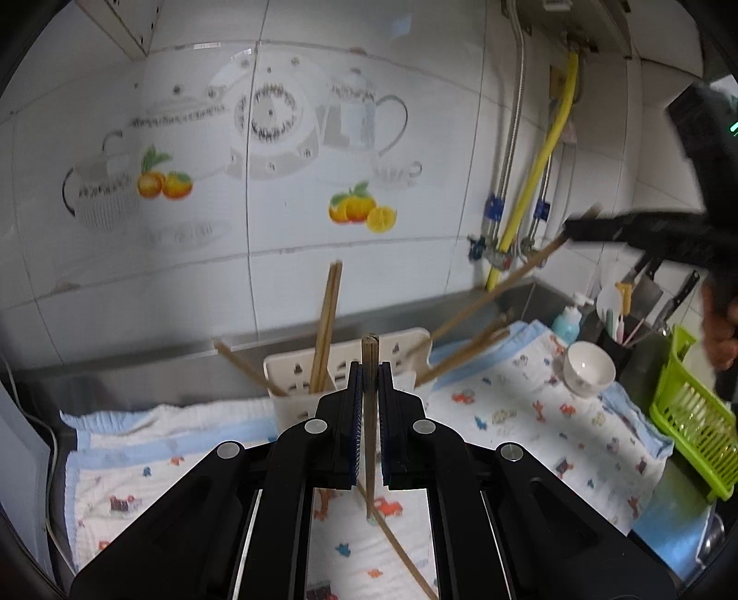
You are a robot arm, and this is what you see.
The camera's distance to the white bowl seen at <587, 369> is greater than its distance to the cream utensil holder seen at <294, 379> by 17 cm.
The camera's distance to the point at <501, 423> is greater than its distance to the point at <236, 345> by 6 cm.
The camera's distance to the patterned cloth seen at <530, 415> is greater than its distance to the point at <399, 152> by 7 cm.
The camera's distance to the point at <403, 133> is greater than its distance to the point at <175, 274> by 5 cm.
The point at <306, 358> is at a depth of 30 cm.
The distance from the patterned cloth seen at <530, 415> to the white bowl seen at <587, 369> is 21 cm.
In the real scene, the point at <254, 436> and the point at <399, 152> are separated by 42 cm, point to point.
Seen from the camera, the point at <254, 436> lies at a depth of 33 cm.
